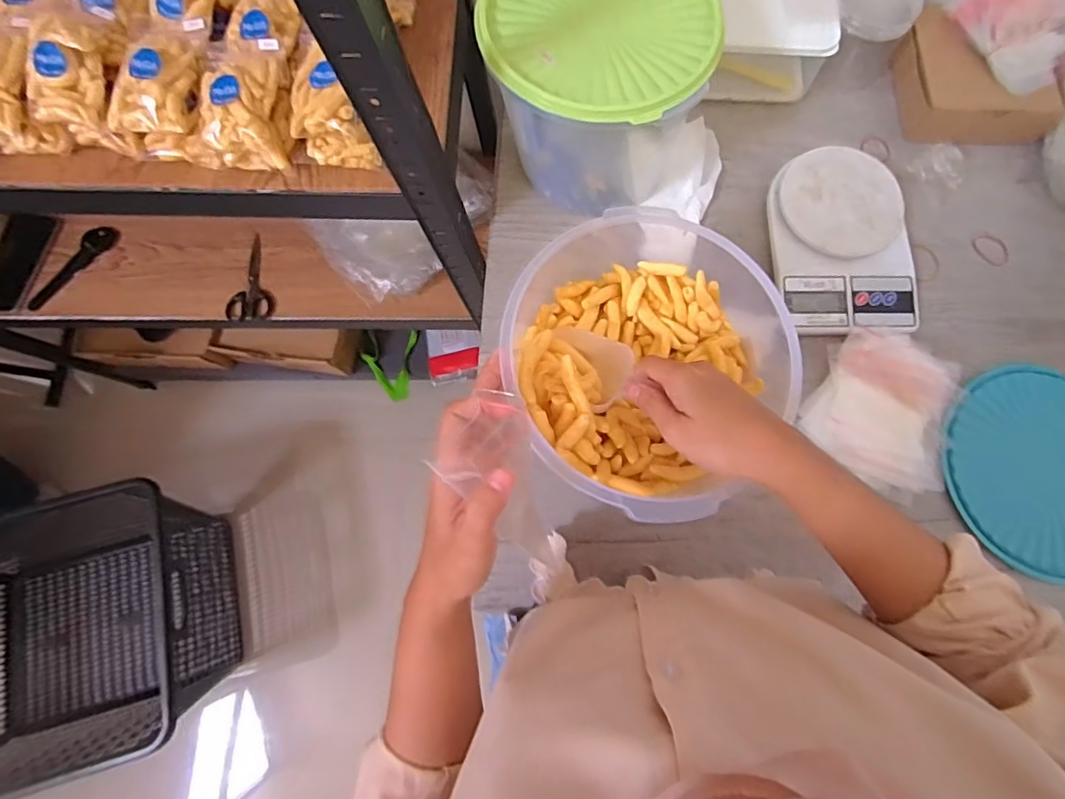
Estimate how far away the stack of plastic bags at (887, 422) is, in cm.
53.7
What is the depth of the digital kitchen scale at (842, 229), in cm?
59.2
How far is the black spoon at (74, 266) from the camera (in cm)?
86.0
